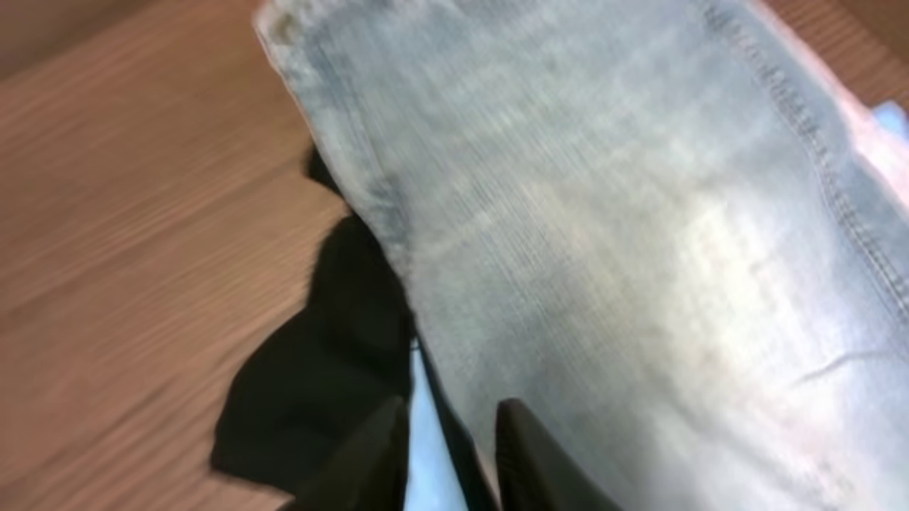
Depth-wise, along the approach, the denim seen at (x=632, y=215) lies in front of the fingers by 11.2 centimetres.
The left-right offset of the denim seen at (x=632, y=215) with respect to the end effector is 7.6 centimetres right.
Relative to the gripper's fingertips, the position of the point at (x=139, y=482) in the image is lower.
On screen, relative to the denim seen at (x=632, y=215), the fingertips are lower.
